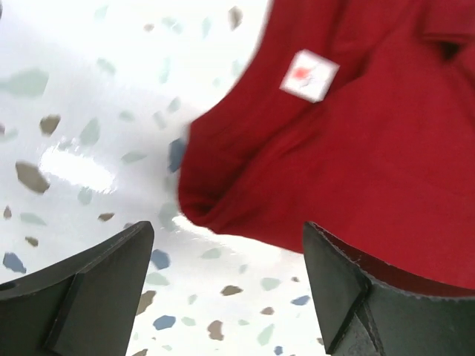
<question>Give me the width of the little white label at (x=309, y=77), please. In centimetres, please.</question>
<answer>3.0 centimetres.</answer>
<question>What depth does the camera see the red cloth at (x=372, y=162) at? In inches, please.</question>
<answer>8.5 inches.</answer>
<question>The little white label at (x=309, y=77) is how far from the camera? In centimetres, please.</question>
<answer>19.1 centimetres.</answer>
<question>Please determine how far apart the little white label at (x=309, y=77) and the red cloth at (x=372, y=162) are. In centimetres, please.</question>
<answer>8.1 centimetres.</answer>
